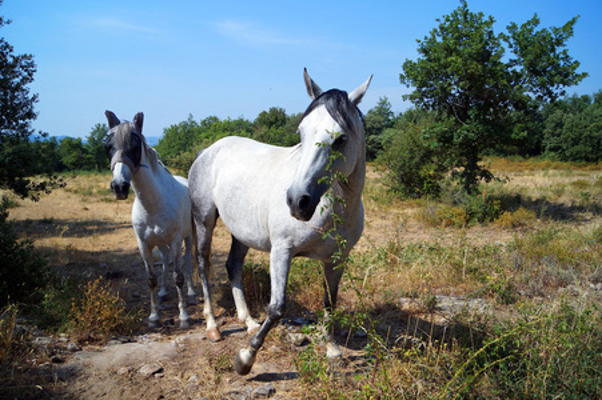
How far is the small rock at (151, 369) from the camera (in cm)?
311.7
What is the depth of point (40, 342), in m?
3.482
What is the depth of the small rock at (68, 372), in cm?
305.1
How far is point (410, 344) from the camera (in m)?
3.607
